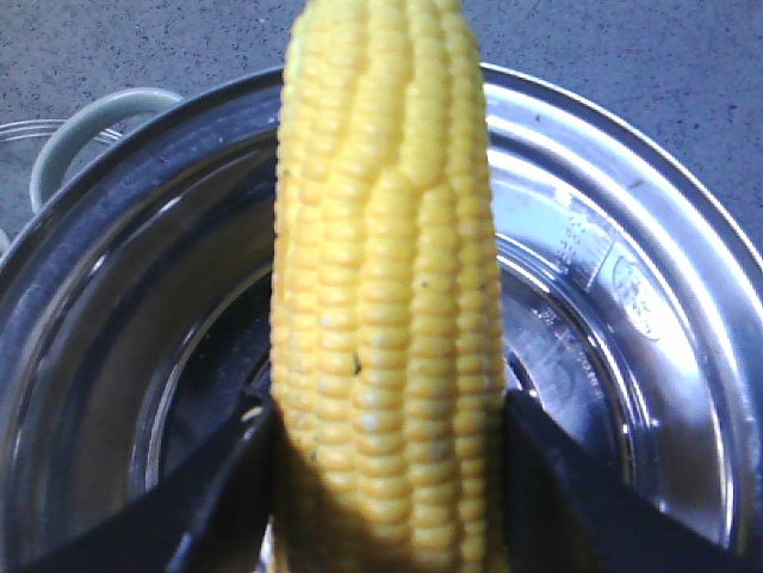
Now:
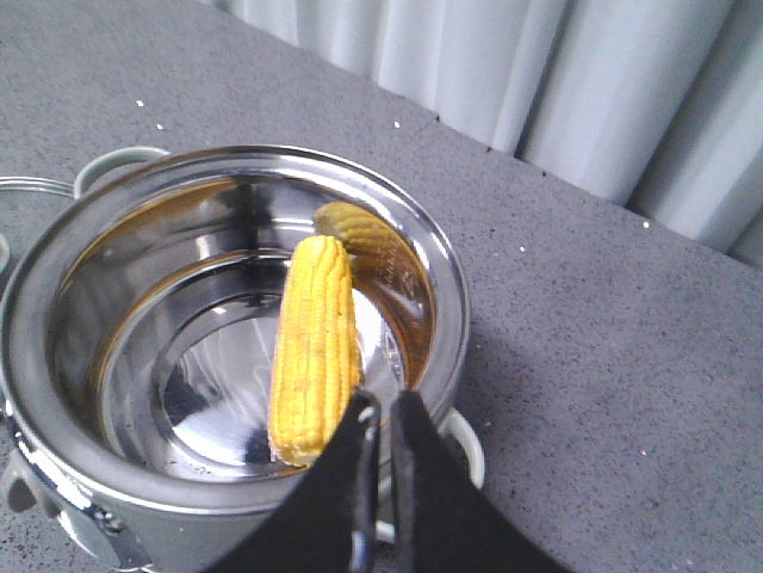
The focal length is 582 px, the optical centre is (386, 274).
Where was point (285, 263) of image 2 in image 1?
hidden
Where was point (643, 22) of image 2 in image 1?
out of view
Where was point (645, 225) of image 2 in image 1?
out of view
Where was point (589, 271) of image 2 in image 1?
out of view
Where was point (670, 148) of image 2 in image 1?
out of view
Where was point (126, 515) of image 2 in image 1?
out of view
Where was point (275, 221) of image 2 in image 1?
hidden
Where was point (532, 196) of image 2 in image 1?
out of view
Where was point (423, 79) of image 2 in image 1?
out of view
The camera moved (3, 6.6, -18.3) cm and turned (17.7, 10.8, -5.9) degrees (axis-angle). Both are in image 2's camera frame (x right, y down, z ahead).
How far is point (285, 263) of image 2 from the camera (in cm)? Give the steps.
In image 1: hidden, so can't triangulate
Estimated depth: about 41.1 cm
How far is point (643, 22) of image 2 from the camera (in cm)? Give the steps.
In image 1: out of view, so can't triangulate
Estimated depth: about 47.0 cm
